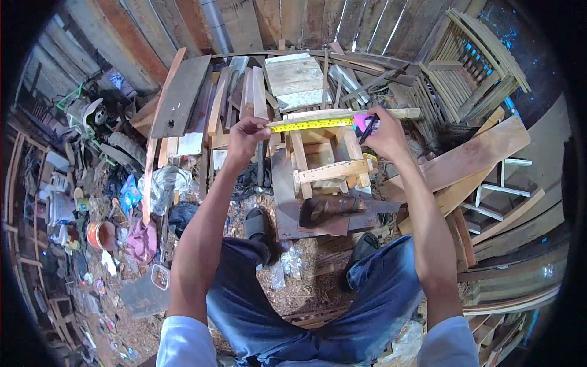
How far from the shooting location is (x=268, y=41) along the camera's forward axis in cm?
87.1

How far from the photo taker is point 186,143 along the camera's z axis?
0.698m

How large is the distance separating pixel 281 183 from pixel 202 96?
0.506m

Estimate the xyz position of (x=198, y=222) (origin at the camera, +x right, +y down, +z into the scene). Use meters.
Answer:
(-0.147, 0.062, 0.279)

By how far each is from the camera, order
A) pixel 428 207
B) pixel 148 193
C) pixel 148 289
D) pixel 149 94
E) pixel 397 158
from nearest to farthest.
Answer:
pixel 428 207 → pixel 397 158 → pixel 148 289 → pixel 148 193 → pixel 149 94

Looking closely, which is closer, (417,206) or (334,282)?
(417,206)

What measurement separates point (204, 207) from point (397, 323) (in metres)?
0.436

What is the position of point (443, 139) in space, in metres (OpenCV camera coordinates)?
(0.964, -0.276, 0.856)

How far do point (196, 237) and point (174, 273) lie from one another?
71 mm

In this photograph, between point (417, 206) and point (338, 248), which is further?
point (338, 248)

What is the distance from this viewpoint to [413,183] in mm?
256

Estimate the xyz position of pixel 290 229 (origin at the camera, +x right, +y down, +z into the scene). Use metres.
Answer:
(0.004, 0.137, 0.563)

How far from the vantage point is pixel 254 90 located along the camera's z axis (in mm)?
751

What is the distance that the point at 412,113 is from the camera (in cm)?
39.4

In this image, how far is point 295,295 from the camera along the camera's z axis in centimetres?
69.1

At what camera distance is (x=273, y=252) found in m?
0.749

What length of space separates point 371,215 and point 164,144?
0.894 m

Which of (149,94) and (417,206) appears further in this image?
(149,94)

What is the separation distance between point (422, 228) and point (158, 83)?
1507 mm

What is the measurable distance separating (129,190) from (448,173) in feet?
5.684

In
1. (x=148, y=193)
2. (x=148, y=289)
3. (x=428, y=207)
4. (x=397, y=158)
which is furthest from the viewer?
(x=148, y=193)

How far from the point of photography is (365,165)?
1.293ft

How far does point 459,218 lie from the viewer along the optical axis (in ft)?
1.800
